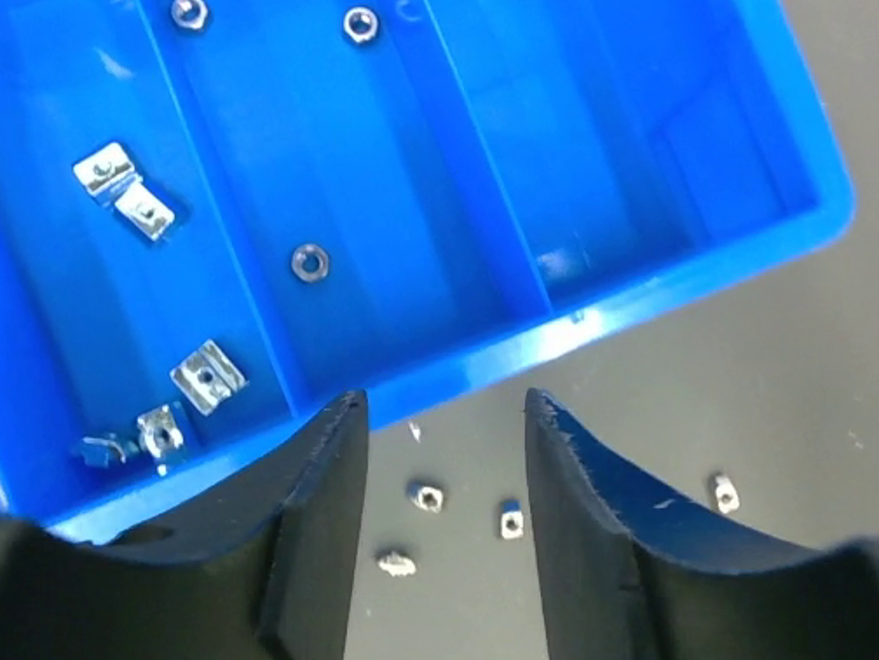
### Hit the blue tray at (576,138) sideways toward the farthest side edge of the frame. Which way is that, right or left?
left

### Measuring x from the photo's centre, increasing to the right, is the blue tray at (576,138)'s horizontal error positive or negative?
positive

